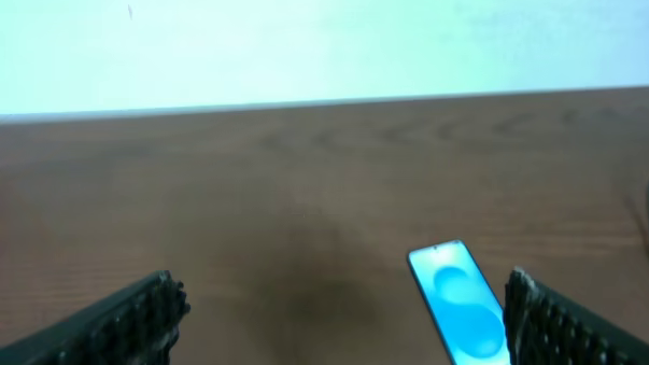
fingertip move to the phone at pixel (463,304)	4.9 inches to the right, 8.6 inches down and 7.9 inches forward
